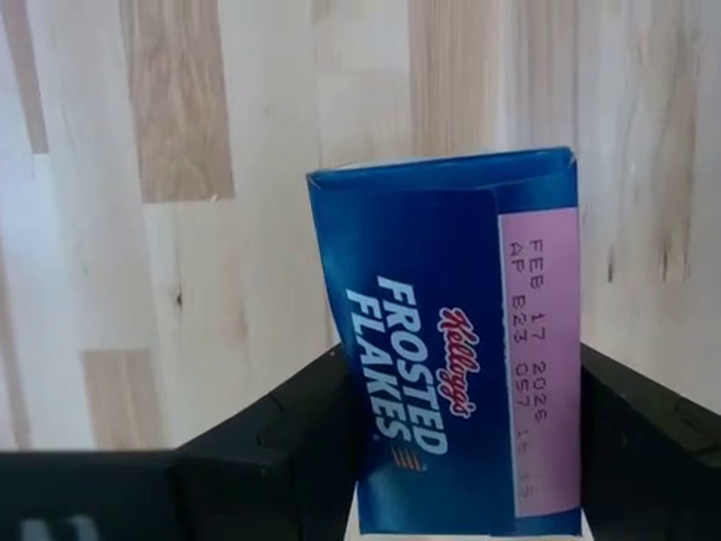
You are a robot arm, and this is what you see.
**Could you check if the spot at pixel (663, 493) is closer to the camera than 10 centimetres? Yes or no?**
yes

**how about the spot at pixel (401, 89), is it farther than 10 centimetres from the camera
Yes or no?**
yes

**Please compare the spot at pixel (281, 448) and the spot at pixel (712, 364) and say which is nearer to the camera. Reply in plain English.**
That would be the spot at pixel (281, 448).

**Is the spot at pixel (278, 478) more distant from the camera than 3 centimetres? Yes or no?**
yes

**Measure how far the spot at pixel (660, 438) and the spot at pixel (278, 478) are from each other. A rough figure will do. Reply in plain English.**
Around 5 centimetres.

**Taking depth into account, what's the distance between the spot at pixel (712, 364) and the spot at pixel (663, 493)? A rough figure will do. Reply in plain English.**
About 21 centimetres.

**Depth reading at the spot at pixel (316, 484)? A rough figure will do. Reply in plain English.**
It's about 7 centimetres away.

